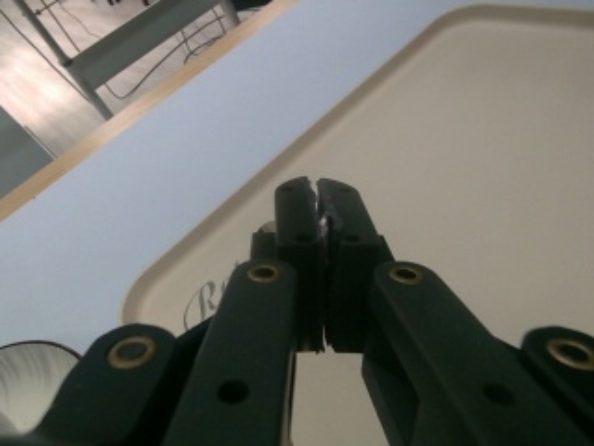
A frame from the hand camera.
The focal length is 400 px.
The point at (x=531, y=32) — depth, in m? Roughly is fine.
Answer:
0.32
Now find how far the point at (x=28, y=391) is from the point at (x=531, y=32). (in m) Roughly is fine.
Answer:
0.43
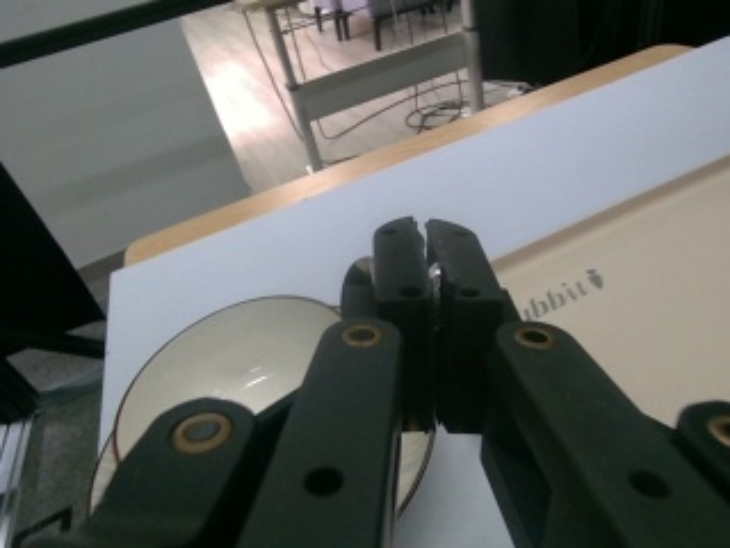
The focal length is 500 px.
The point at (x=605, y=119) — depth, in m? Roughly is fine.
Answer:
0.52
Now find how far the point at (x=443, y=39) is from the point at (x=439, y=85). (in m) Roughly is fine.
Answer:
0.66
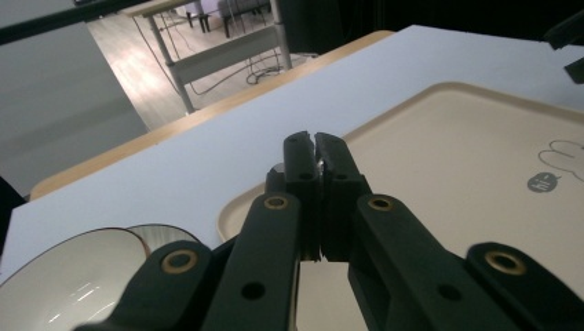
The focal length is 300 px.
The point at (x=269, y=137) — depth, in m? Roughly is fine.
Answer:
0.42
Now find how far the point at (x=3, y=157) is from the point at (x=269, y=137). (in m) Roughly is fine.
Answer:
1.70
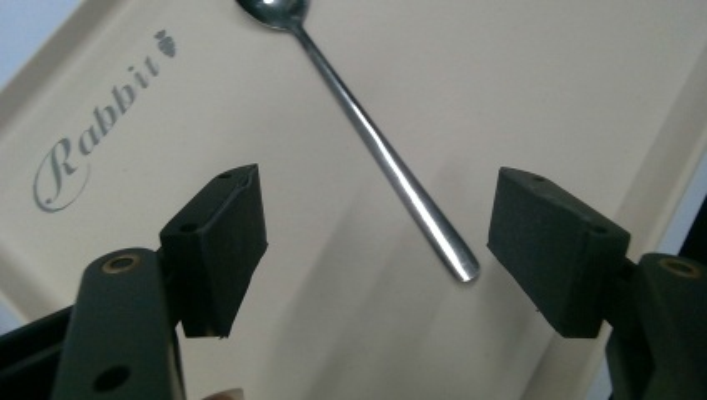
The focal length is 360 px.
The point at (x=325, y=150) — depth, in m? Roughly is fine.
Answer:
0.15
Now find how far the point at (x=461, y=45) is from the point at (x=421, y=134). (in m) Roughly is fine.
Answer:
0.04
